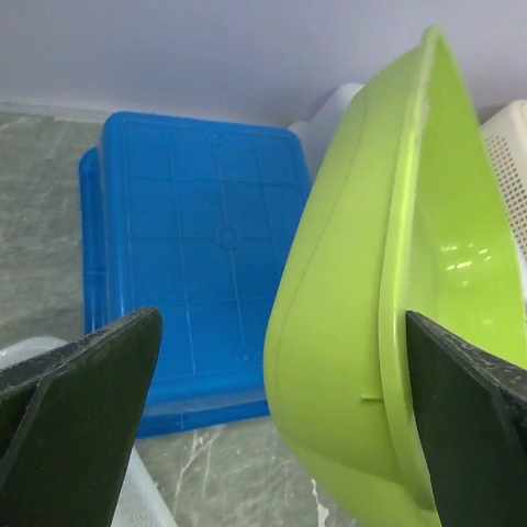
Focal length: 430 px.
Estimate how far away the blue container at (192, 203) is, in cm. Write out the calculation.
Physical span: about 37.7 cm
Edges: (168, 431), (199, 121)
Span in pixels = sqrt((199 - 168)^2 + (431 - 121)^2) = 312 px
Depth = focal length * physical span / span in pixels = 430 * 37.7 / 312 = 52.0 cm
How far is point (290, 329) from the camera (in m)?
0.168
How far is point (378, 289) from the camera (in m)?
0.150
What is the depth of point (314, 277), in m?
0.172
